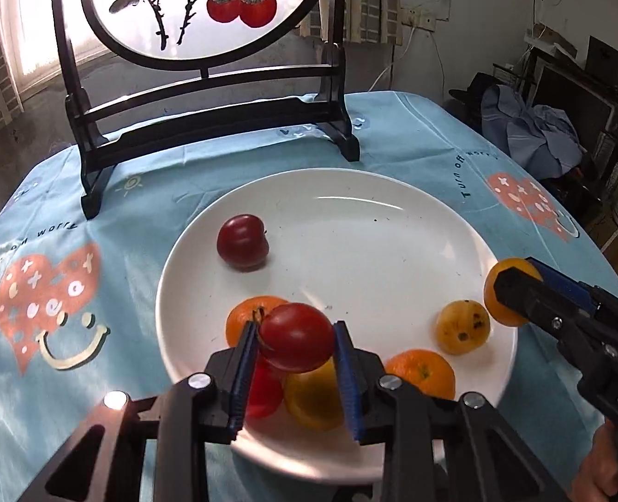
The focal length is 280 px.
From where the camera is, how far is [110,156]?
0.29 m

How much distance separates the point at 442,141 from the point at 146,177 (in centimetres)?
42.6

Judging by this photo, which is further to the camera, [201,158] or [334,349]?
[201,158]

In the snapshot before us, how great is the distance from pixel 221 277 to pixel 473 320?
0.18 meters

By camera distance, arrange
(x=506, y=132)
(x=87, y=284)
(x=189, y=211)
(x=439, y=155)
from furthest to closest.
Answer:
(x=506, y=132) > (x=439, y=155) > (x=189, y=211) > (x=87, y=284)

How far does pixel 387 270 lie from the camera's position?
224 mm

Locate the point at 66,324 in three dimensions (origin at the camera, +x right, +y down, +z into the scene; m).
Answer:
(-0.202, 0.061, 0.167)

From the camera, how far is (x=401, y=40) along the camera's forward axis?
2.329 feet

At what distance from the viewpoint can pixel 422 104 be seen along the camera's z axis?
19.92 inches

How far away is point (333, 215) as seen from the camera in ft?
0.85

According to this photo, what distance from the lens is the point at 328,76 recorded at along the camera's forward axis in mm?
328

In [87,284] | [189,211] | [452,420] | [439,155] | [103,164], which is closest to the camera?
[452,420]

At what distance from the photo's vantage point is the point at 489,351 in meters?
0.16

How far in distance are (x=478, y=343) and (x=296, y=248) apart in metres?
0.16

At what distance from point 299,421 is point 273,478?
42mm

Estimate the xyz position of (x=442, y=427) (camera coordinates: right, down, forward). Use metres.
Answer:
(0.039, 0.050, 0.063)

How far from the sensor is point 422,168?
331 millimetres

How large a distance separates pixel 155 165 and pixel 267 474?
1.210 ft

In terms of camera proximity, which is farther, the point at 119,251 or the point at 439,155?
the point at 439,155

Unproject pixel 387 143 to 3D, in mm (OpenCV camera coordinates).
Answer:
(114, -154, 378)

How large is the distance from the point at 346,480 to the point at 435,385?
65 mm

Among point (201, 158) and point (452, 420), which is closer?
point (452, 420)

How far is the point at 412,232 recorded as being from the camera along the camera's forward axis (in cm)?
25.2
